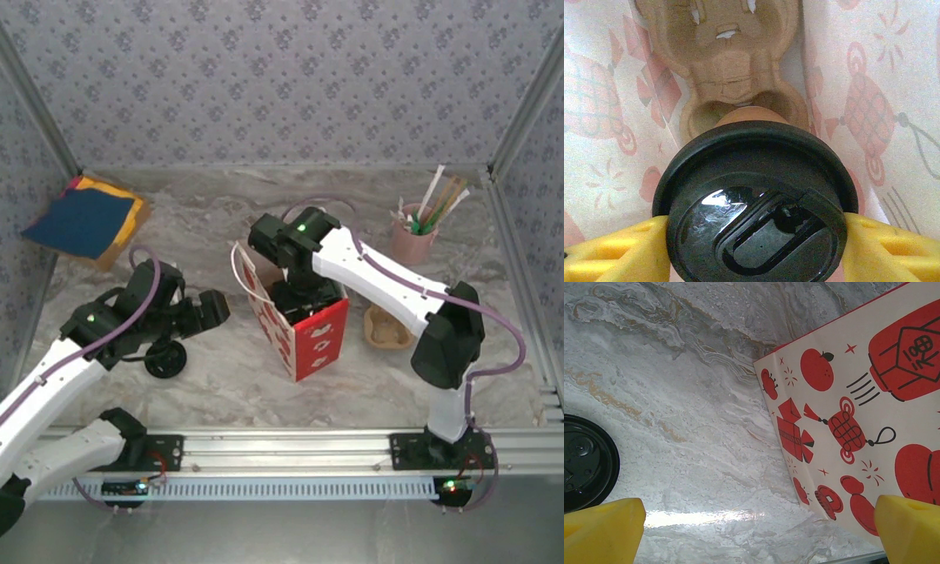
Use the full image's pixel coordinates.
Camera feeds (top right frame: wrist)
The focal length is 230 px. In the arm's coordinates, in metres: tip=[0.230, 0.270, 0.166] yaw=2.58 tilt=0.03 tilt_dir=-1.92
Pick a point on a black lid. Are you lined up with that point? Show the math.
Black lid: pixel (755, 199)
Spot straight below the gripper: (755, 228)
Offset right in the image ~ 0.001 m
Offset up in the image ~ 0.022 m
Image right, in the arm's axes = (cos(yaw), sin(yaw)) = (cos(2.58), sin(2.58)) = (-0.846, 0.533)
Image up, in the arm's axes = (-sin(yaw), cos(yaw)) = (-0.533, -0.846)
Move = offset right * image right + offset up * image up = 0.001 * (-0.846, 0.533) + 0.022 * (-0.533, -0.846) = (-0.013, -0.018) m
New position = tip + move = (0.230, 0.270) + (-0.013, -0.018) = (0.217, 0.252) m
Length of the move = sqrt((-0.013)**2 + (-0.018)**2) = 0.022 m
Lined up (within 0.02 m)? 0.022 >= 0.02, so no
